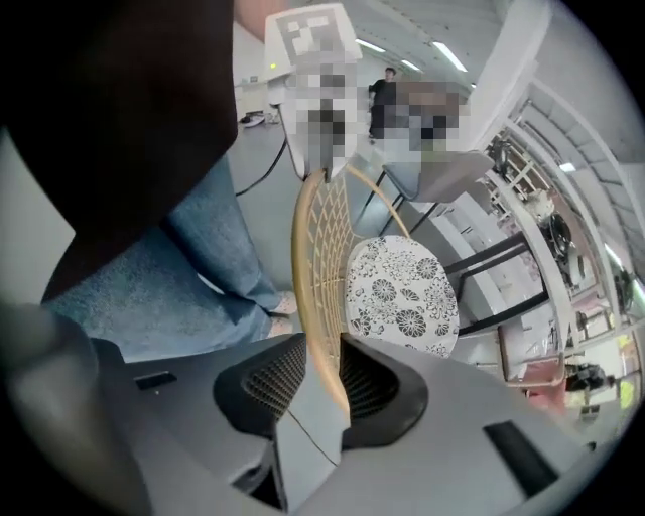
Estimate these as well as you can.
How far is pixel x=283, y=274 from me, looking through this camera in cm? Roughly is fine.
94
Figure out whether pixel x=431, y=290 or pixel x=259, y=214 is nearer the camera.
pixel x=431, y=290
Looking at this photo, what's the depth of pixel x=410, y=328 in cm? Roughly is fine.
37
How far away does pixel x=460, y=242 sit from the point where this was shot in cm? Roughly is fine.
151
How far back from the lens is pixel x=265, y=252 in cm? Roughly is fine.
98
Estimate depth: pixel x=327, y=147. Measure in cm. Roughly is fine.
16
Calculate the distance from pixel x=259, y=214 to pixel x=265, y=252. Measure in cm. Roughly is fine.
36
